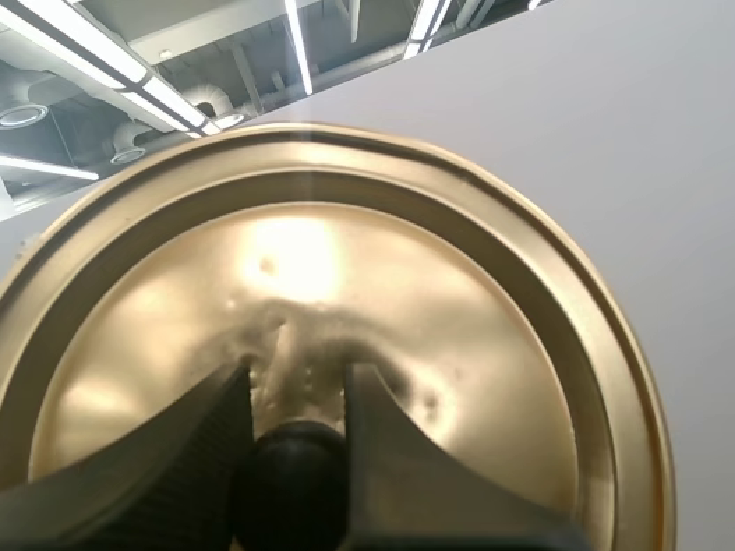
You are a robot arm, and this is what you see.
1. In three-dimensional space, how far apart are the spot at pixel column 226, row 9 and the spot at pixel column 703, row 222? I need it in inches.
100.6 in
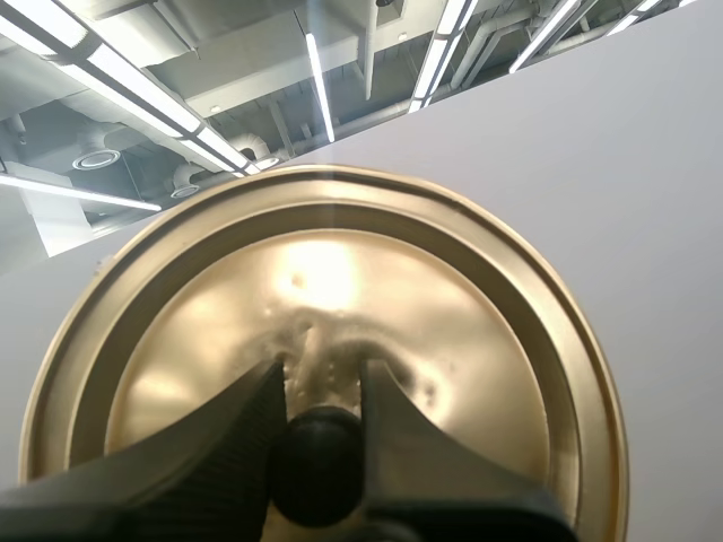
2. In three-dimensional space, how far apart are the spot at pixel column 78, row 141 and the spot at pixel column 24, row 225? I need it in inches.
21.0 in
